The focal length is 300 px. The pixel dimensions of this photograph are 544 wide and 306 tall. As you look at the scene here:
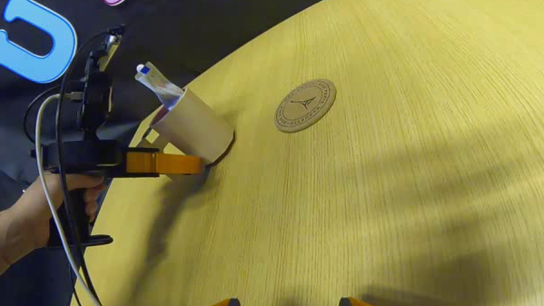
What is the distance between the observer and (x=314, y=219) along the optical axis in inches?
8.86

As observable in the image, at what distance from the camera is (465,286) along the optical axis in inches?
4.59

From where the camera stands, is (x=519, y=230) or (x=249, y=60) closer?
(x=519, y=230)

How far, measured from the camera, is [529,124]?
0.142 m

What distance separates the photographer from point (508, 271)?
0.341ft

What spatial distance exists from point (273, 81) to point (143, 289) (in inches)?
15.59

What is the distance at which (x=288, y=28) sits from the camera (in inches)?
22.26

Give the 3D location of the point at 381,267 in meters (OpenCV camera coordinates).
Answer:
(0.069, 0.080, 0.160)

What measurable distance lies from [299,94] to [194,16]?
42.3 cm

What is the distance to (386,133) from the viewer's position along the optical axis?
0.755ft

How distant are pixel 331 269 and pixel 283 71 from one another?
0.350 metres

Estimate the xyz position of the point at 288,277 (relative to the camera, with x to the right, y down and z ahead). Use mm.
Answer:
(12, 107, 203)

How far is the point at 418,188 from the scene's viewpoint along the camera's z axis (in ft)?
0.588

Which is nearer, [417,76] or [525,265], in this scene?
[525,265]

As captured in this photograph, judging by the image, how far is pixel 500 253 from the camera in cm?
11.3

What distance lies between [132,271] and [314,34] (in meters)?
0.534

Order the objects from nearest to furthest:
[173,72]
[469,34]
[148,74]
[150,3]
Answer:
[469,34] < [148,74] < [150,3] < [173,72]

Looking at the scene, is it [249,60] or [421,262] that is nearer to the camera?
[421,262]

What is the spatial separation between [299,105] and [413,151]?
0.578ft

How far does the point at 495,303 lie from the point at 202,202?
0.337 metres

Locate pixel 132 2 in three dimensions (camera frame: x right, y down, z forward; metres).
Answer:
(-0.322, -0.401, 0.534)

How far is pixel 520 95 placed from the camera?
157 mm

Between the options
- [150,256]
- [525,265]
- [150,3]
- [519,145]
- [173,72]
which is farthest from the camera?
[173,72]
